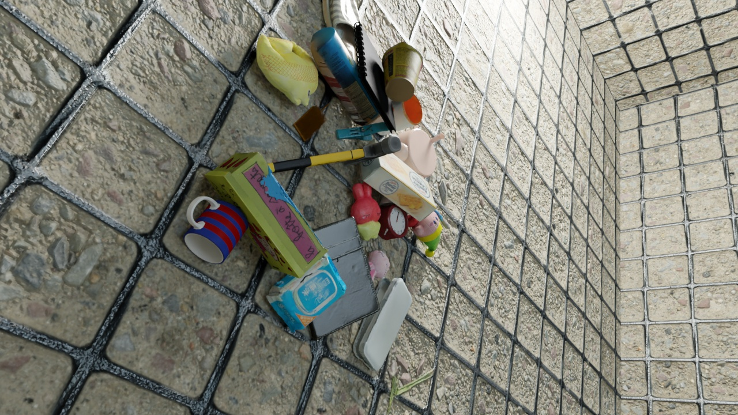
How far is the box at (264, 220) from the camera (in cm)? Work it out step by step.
Edges: (226, 160), (308, 270)
Physical size ≈ 23.7 cm
Size in pixels = √((308 − 226)² + (270 − 160)²) = 137 px
Focal length ≈ 530 px
Distance = focal length × physical size ÷ size in pixels = 530 × 23.7 ÷ 137 = 91.7 cm
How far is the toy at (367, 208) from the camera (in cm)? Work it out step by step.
Edges: (353, 185), (376, 238)
Physical size ≈ 13.1 cm
Size in pixels = √((376 − 353)² + (238 − 185)²) = 58 px
Distance = focal length × physical size ÷ size in pixels = 530 × 13.1 ÷ 58 = 119.7 cm
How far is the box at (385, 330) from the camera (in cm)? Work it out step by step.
Edges: (401, 278), (365, 363)
Physical size ≈ 20.8 cm
Size in pixels = √((401 − 365)² + (363 − 278)²) = 92 px
Distance = focal length × physical size ÷ size in pixels = 530 × 20.8 ÷ 92 = 119.8 cm
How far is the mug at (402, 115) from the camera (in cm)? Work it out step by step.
Edges: (373, 123), (421, 105)
Physical size ≈ 12.7 cm
Size in pixels = √((421 − 373)² + (123 − 105)²) = 51 px
Distance = focal length × physical size ÷ size in pixels = 530 × 12.7 ÷ 51 = 132.0 cm
